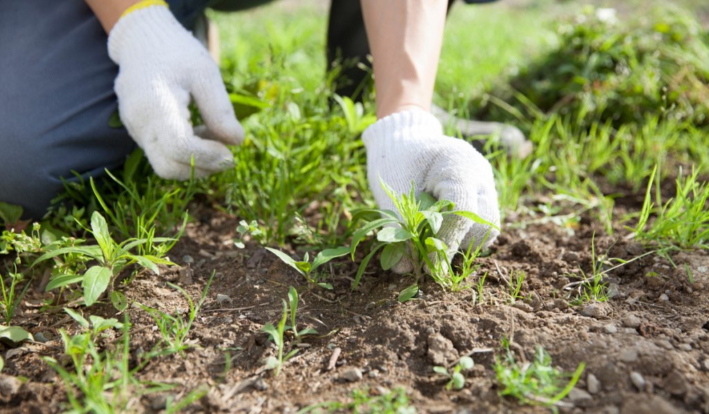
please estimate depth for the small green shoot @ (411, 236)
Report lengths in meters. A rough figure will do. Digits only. 0.70
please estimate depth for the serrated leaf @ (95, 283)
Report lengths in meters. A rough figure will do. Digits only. 0.67
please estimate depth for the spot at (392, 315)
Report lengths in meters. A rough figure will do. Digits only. 0.70
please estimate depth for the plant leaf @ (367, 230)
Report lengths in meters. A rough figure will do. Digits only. 0.71
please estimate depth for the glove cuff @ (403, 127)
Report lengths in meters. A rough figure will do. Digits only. 0.78
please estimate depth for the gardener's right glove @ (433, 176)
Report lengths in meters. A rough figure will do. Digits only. 0.75
